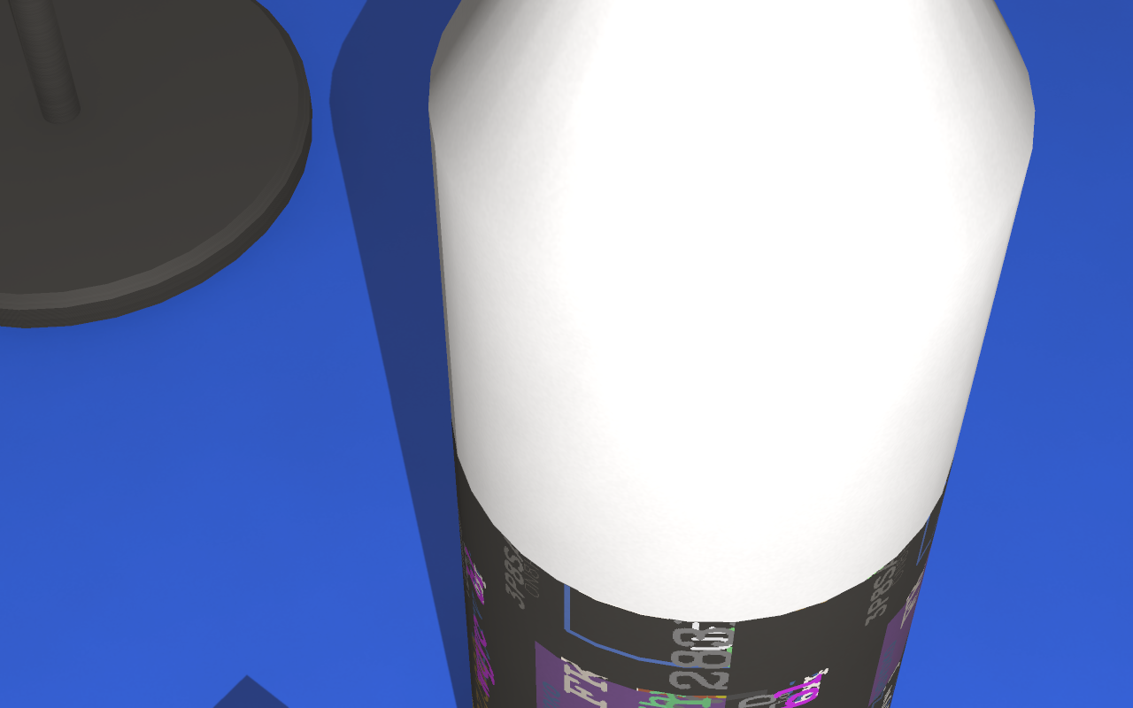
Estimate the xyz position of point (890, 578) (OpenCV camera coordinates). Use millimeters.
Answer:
(55, 38, 353)

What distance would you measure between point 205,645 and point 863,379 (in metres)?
0.264

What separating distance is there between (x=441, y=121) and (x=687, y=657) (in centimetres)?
10.5

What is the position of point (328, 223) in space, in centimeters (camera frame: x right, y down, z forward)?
(-6.8, -3.7, 59.8)

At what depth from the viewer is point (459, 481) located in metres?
0.366

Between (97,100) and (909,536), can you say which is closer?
(909,536)

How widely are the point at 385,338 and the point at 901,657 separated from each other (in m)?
0.213

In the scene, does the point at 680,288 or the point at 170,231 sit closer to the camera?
the point at 680,288

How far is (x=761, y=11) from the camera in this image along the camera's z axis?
261mm

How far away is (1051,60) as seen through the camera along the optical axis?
638mm

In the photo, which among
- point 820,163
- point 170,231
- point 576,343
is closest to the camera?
point 820,163

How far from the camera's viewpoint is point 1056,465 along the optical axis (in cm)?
54.7

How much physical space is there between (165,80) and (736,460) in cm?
35.3

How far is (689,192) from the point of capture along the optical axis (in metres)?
0.272

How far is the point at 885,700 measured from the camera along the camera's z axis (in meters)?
0.407

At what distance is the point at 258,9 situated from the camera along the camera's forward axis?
0.631 meters

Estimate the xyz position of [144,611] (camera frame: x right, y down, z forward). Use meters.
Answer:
(-0.105, 0.064, 0.521)

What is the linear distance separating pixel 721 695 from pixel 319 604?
0.604ft

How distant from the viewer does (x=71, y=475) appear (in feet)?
1.789

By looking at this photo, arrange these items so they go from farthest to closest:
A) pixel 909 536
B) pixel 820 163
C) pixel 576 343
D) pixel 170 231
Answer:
pixel 170 231 > pixel 909 536 > pixel 576 343 > pixel 820 163

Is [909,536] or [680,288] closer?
[680,288]

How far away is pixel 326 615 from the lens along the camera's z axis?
20.47 inches

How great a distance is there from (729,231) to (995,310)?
1.050 feet
